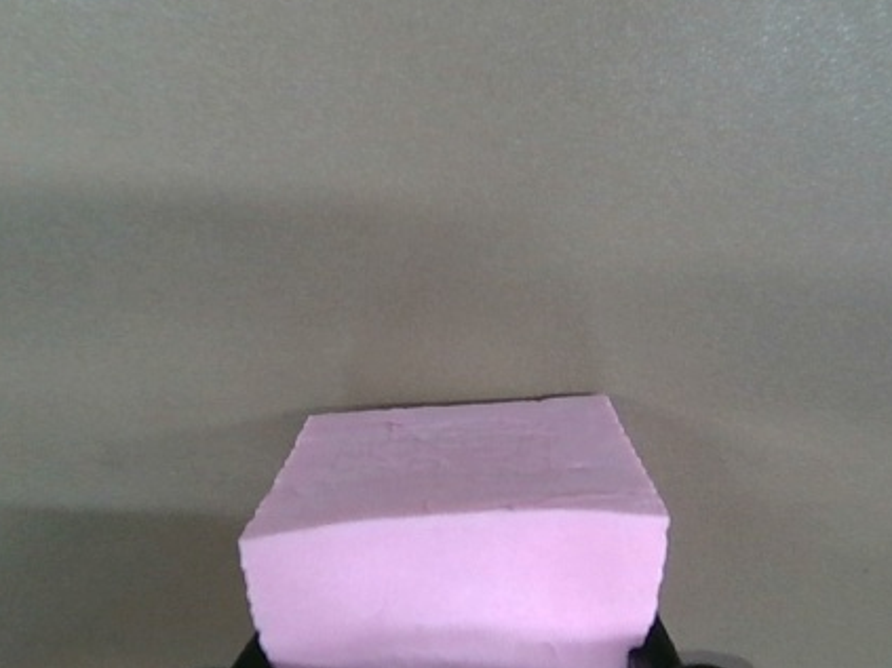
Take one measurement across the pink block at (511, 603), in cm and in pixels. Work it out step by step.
Actual size: about 5.8 cm
Edge pixels: (251, 603), (656, 603)
Apparent size = 656 - 251 = 405 px
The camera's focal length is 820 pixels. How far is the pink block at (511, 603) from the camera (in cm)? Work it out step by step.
Depth = focal length * actual size / apparent size = 820 * 5.8 / 405 = 11.7 cm
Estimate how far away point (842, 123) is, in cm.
16.9
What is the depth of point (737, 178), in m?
0.171
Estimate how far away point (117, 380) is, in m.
0.174
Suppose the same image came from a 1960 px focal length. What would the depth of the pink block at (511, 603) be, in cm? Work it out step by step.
Depth = focal length * actual size / apparent size = 1960 * 5.8 / 405 = 28.1 cm
